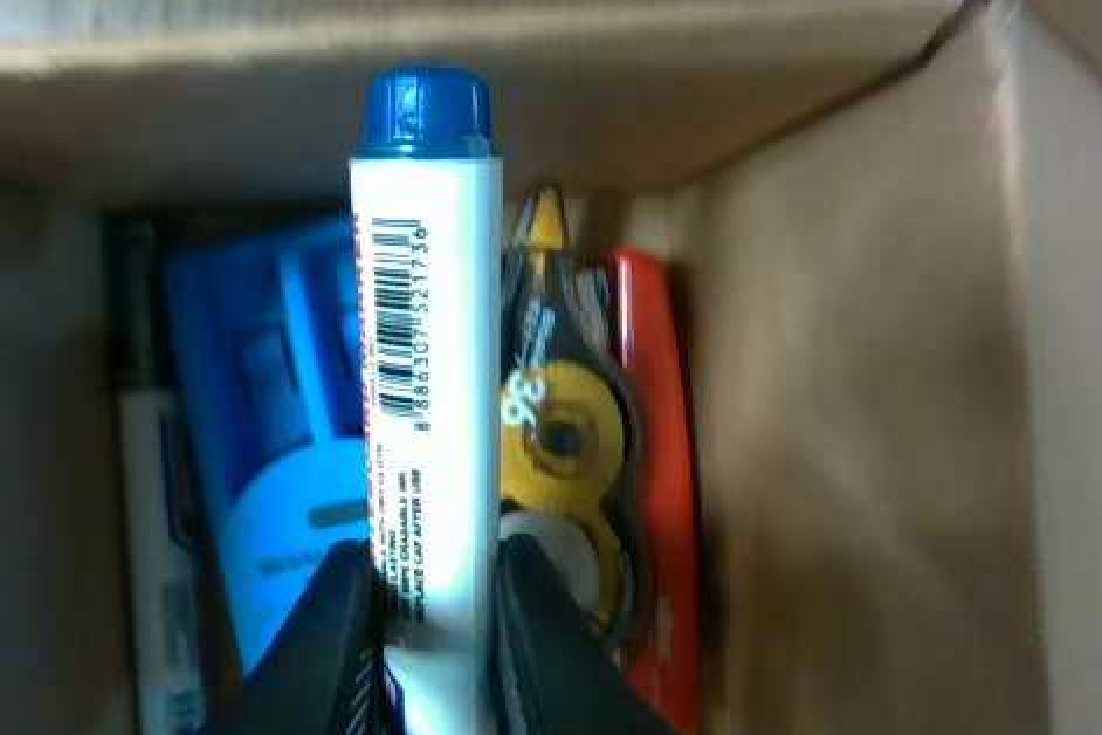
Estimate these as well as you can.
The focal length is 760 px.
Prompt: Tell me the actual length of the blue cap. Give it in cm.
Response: About 1.1 cm.

